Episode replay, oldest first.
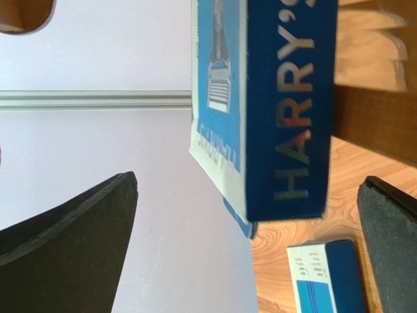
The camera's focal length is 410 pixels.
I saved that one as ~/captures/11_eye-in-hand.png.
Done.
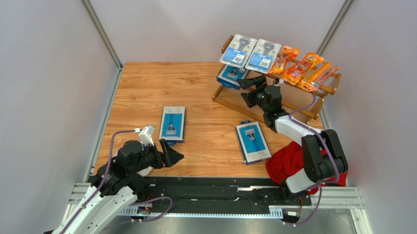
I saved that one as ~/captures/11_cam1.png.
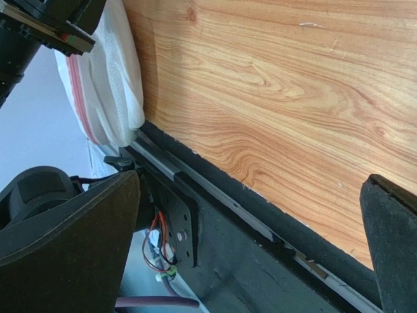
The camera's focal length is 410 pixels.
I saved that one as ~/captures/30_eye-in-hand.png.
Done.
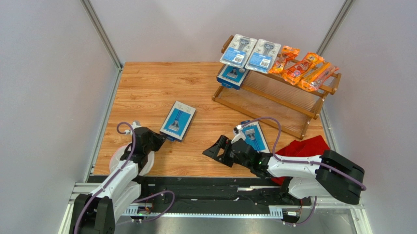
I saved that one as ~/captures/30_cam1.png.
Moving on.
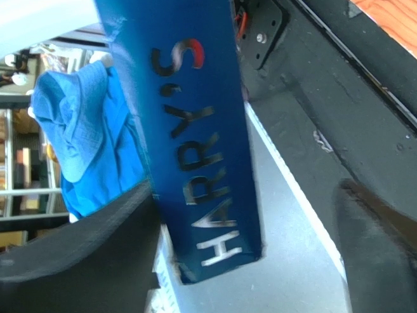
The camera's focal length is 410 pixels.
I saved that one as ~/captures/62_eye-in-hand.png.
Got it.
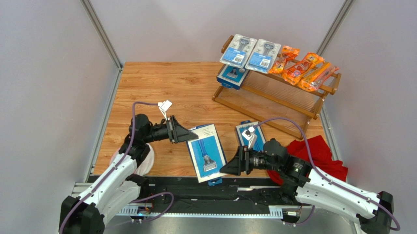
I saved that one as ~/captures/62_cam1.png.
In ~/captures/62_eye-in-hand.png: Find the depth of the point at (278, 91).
409 millimeters.
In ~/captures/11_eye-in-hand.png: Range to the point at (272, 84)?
132 millimeters.
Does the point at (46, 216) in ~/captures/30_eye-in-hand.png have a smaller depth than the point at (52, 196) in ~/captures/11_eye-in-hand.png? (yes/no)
Yes.
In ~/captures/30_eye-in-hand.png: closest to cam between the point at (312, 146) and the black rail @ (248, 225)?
The point at (312, 146).
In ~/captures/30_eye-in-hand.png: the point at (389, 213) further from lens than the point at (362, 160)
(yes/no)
No.
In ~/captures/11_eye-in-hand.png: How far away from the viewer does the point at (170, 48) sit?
812 millimeters.
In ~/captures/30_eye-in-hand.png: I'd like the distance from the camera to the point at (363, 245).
206 millimeters.
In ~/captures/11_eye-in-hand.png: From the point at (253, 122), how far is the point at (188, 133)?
773 millimeters.
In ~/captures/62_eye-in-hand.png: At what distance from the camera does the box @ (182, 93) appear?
105 millimeters.
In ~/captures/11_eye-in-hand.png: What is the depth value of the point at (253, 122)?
136 millimeters.
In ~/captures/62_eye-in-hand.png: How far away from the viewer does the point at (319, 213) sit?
356 millimeters.
